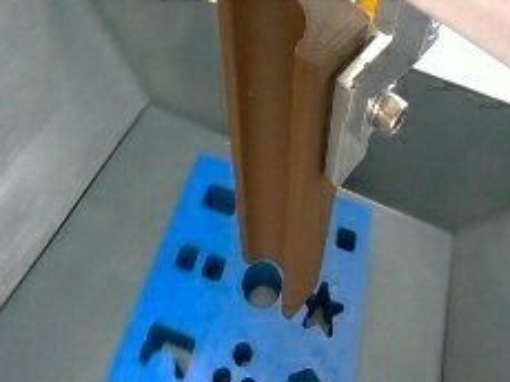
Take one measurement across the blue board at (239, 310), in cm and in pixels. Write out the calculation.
Actual size ≈ 22.6 cm
Edges: (148, 283), (358, 346)
Size in pixels = √((358 - 148)² + (346 - 283)²) = 219 px
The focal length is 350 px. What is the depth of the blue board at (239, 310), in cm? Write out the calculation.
Distance from the camera = focal length · actual size / size in pixels = 350 · 22.6 / 219 = 36.1 cm
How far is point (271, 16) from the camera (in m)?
0.122
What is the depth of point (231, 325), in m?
0.354
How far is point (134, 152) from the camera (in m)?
0.524
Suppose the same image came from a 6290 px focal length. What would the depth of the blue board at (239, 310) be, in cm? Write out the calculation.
Distance from the camera = focal length · actual size / size in pixels = 6290 · 22.6 / 219 = 649.1 cm
